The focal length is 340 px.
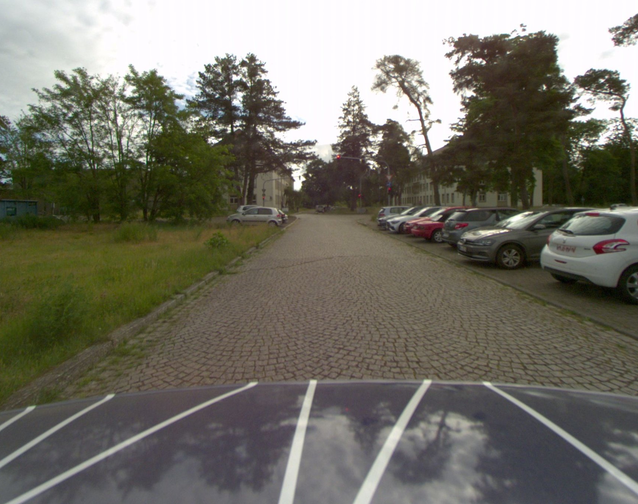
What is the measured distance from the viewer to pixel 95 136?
73.2 ft

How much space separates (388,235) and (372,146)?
52.2 metres

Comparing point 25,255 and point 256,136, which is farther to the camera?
point 256,136

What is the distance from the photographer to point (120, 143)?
21151 mm

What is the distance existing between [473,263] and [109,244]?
43.4 feet

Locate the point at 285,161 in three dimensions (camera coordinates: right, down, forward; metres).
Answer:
(-4.10, -11.01, 39.81)

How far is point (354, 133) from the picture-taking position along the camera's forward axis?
5992cm

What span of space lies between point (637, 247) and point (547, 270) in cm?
143

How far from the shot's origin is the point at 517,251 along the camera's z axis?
8124 millimetres

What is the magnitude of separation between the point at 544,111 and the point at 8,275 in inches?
1193

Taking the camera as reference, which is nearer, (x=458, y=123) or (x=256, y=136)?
(x=256, y=136)

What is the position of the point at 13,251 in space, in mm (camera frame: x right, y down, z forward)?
(-10779, -44, 11819)

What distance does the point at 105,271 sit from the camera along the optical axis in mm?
7996

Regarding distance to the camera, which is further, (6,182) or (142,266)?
(6,182)

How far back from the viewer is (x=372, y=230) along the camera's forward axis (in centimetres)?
2189

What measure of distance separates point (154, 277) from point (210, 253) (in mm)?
3173

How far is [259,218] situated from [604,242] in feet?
63.1

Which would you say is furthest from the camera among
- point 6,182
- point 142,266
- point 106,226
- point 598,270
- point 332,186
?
point 332,186

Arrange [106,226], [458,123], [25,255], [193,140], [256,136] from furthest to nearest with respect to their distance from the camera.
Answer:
[458,123]
[256,136]
[193,140]
[106,226]
[25,255]

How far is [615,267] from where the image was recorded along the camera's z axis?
5.29 meters

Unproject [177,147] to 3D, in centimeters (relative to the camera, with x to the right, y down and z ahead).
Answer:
(-921, -680, 2112)

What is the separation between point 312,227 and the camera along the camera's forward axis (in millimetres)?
24963

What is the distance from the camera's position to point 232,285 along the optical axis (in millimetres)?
7424
